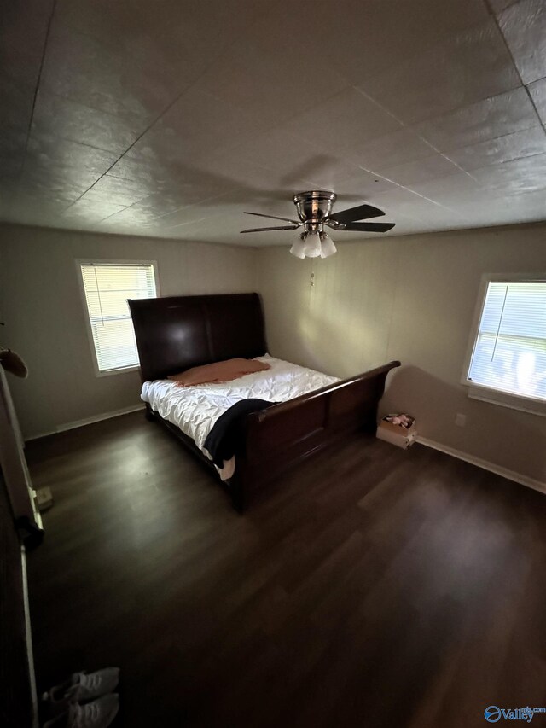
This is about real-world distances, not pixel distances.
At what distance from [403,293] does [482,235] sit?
2.72 feet

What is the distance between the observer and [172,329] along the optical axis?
378 cm

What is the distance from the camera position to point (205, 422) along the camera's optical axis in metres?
2.41

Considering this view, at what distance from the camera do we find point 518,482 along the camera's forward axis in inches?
105

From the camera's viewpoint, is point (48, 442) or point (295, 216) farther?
point (48, 442)

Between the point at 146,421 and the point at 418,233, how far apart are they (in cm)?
390

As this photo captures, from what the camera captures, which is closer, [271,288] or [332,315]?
[332,315]

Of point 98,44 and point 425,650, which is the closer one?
point 98,44

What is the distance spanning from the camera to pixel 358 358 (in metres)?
3.71

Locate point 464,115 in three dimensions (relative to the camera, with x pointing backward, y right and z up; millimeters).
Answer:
(-872, 596, 772)

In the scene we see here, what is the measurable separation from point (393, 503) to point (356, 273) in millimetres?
2598

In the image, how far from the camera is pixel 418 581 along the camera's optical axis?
179 cm

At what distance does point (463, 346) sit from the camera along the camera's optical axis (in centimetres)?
283

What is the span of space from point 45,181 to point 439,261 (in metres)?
3.25

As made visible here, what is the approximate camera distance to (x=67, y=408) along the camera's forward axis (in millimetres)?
3391

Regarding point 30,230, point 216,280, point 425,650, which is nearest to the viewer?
point 425,650

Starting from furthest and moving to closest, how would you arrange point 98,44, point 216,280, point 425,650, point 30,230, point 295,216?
point 216,280 → point 30,230 → point 295,216 → point 425,650 → point 98,44

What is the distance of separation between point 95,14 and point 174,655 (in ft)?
7.63

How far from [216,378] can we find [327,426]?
1482 mm

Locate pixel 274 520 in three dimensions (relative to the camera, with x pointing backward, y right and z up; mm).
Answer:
(-2199, 10, -1226)

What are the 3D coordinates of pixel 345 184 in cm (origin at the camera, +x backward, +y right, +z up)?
(-154, 40, 98)

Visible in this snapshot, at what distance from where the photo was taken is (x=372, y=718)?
1232mm

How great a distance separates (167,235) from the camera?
340cm
